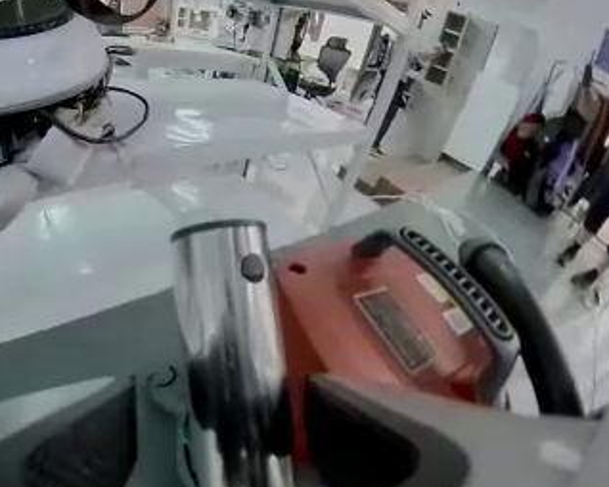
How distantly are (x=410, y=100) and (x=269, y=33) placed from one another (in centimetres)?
278.2

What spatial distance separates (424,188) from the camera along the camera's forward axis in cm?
220.1

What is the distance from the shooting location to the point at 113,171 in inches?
15.16

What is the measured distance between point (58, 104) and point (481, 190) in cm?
302.2

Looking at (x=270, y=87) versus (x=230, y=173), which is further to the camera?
(x=230, y=173)

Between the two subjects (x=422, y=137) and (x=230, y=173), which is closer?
(x=230, y=173)

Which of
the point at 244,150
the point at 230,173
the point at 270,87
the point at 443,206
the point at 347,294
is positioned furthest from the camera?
the point at 443,206

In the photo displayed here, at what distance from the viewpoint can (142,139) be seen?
443mm

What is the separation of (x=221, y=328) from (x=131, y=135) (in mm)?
499

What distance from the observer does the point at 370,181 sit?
2183mm

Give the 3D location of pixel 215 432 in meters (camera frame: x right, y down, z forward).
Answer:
(-0.029, 0.071, 0.093)

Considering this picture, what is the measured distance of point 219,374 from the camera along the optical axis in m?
0.094

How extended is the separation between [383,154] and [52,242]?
3.068 meters

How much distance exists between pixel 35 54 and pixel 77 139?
0.451ft

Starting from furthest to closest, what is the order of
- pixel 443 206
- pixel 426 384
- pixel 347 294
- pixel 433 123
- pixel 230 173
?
pixel 433 123, pixel 443 206, pixel 230 173, pixel 347 294, pixel 426 384

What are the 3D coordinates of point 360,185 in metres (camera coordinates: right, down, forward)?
(0.430, -0.432, 2.198)

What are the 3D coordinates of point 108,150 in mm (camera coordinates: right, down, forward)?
(-305, -153, 373)

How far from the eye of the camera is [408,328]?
0.198 m

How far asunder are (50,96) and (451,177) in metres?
3.106

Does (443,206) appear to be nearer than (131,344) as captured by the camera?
No

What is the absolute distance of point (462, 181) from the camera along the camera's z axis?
103.45 inches

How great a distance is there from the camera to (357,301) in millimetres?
195

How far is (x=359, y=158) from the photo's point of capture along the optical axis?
1050 millimetres
